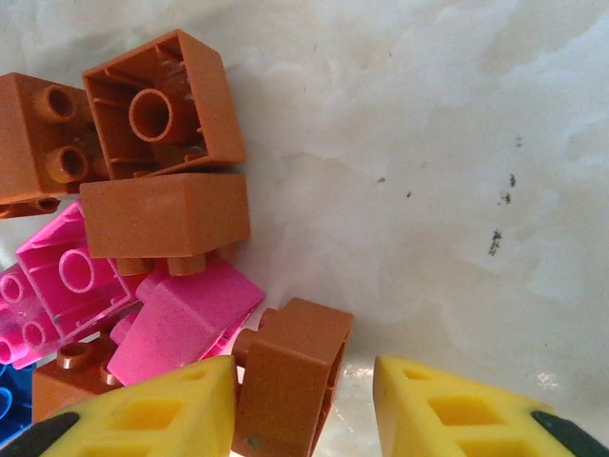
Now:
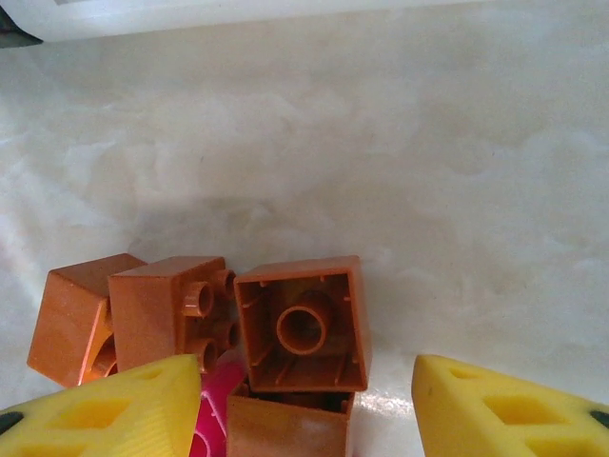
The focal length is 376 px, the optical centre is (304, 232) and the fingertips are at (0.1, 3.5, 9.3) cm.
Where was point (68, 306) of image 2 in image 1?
out of view
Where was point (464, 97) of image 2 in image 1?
out of view
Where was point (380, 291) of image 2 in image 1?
[250, 96]
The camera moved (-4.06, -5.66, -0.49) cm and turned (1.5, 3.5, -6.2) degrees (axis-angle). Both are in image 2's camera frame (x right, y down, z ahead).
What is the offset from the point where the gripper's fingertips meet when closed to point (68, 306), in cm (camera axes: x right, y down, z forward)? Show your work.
Match in image 1: out of view, so can't triangulate
Depth by eye ≈ 10.3 cm
Right of the camera = (x - centre x) * depth / focal length = (68 - 304) * 10.3 / 376 = -6.5 cm
Down from the camera = (y - centre y) * depth / focal length = (306 - 232) * 10.3 / 376 = 2.0 cm
Offset = (right, down, depth) - fingertips = (-6.5, 2.0, 10.3) - (0.1, 3.5, 9.3) = (-6.6, -1.5, 1.0) cm
Would closing now pinch that exact spot? no
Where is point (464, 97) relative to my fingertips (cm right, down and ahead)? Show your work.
Match in image 1: out of view, so can't triangulate
Depth by eye ≈ 10.2 cm
Right of the camera = (x - centre x) * depth / focal length = (464 - 304) * 10.2 / 376 = 4.3 cm
Down from the camera = (y - centre y) * depth / focal length = (97 - 232) * 10.2 / 376 = -3.7 cm
Offset = (right, down, depth) - fingertips = (4.3, -3.7, 10.2) - (0.1, 3.5, 9.3) = (4.2, -7.2, 0.9) cm
Would closing now pinch that exact spot? no
